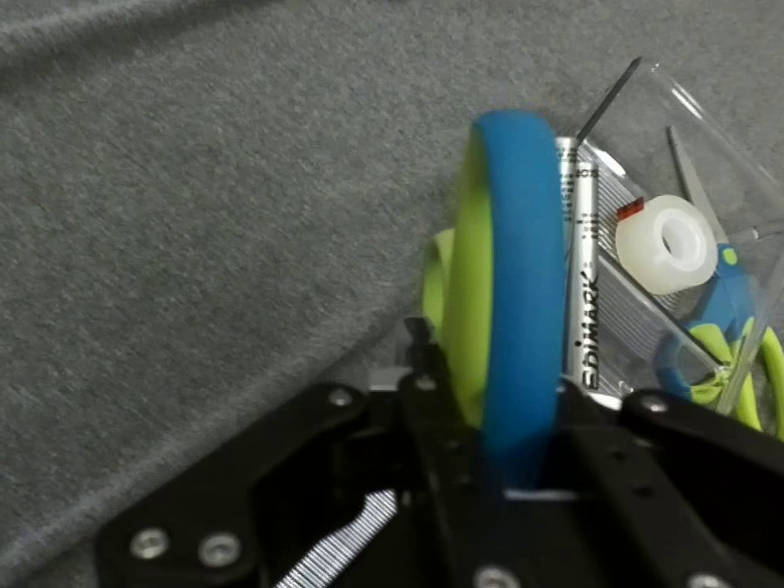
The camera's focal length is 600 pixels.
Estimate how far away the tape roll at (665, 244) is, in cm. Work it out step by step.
True span ≈ 5.3 cm
Edges: (650, 199), (680, 291)
Span in pixels = √((680 − 650)² + (291 − 199)²) = 97 px
Distance from the camera = focal length × true span / span in pixels = 600 × 5.3 / 97 = 32.8 cm
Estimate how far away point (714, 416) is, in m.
0.117
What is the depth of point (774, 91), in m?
0.427
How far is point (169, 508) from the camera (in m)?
0.090
